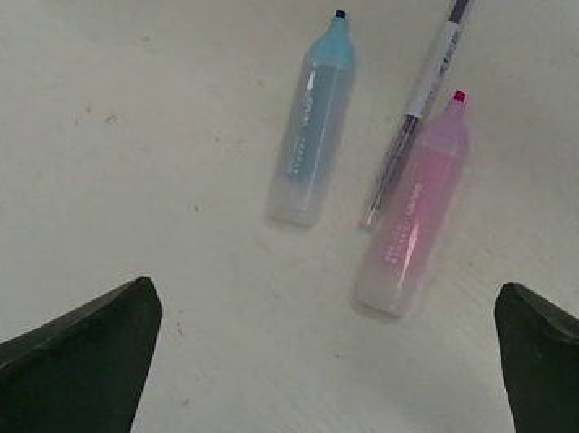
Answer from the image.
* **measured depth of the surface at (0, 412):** 3 in
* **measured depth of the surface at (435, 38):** 12 in
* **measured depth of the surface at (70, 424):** 4 in
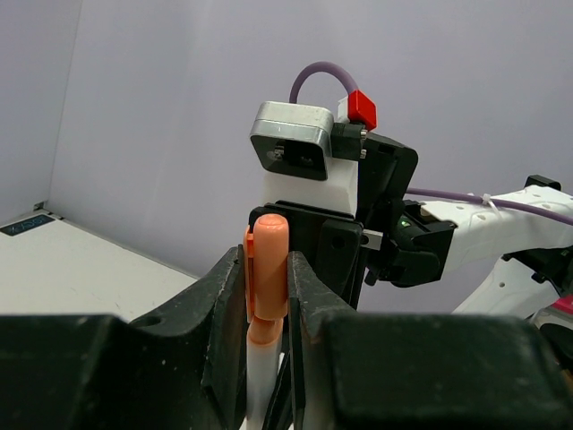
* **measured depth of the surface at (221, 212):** 30 in
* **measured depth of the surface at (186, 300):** 4 in
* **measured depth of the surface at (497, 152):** 25 in
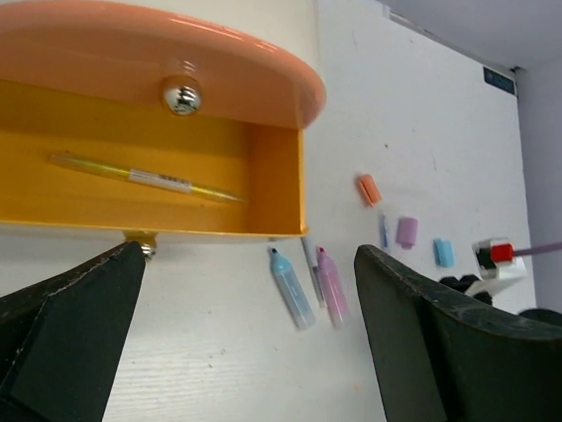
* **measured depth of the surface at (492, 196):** 29 in
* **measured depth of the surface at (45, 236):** 13 in
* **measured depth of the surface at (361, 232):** 21 in
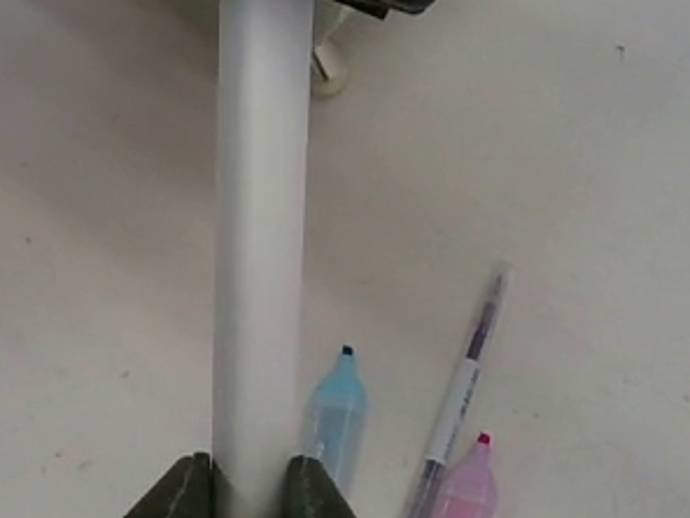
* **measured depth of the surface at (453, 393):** 15 in
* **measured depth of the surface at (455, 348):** 16 in
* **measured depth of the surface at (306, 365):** 16 in
